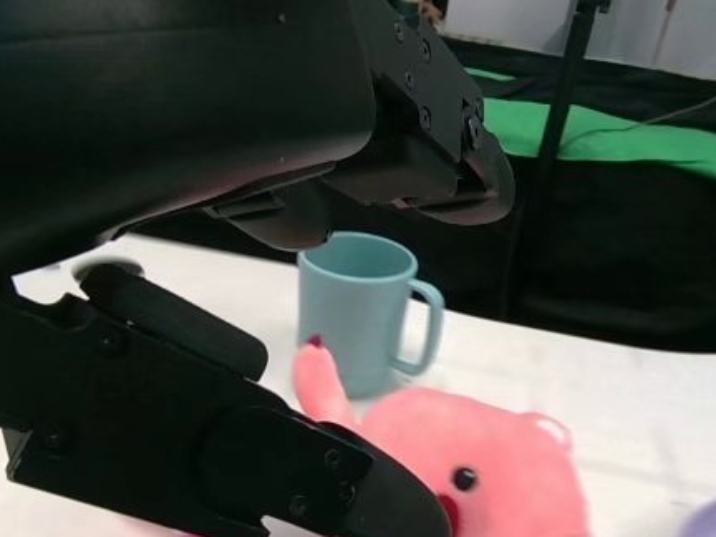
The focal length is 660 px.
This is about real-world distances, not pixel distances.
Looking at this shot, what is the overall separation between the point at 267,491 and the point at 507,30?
2.29 meters

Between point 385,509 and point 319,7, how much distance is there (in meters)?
0.08

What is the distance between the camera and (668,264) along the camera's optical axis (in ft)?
2.71

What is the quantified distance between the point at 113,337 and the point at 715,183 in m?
0.84

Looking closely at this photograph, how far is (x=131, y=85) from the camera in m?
0.06

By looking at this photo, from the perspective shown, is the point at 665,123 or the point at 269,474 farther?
the point at 665,123

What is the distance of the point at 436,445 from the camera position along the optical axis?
10.19 inches

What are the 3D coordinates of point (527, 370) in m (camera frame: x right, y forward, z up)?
(0.134, 0.508, -0.080)

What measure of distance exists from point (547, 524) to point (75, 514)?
0.24 m

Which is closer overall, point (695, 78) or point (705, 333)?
point (705, 333)

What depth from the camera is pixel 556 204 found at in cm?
84.5

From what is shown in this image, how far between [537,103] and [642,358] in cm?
51.2

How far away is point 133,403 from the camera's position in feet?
0.28

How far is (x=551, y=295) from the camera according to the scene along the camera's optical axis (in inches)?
34.86

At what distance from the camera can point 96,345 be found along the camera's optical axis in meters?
0.08

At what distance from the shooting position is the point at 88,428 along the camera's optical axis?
0.08m

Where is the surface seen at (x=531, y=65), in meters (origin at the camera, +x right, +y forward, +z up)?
(0.306, 1.174, 0.358)

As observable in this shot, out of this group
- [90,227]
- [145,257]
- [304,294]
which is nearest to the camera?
[90,227]

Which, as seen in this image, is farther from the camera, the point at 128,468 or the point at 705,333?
the point at 705,333

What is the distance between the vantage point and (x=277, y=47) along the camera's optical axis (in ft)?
0.25

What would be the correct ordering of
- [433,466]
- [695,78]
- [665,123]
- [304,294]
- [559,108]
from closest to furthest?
[433,466] → [304,294] → [559,108] → [665,123] → [695,78]

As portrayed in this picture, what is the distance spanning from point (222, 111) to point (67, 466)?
4.8cm

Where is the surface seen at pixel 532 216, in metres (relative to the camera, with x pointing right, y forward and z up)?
(0.229, 0.857, 0.068)
